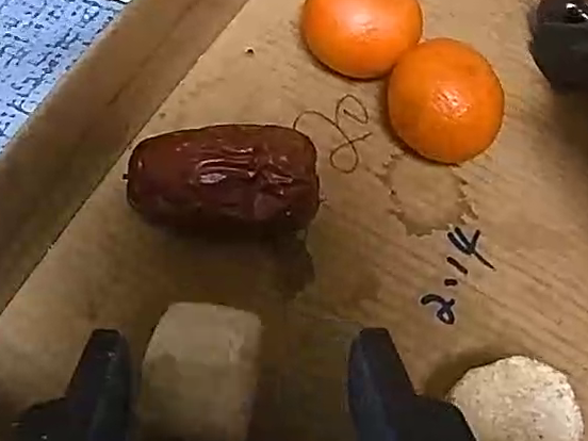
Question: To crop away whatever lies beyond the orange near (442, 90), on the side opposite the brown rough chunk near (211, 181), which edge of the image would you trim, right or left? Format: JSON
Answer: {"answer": "right"}

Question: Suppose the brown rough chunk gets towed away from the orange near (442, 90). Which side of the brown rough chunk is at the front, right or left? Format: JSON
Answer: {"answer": "left"}

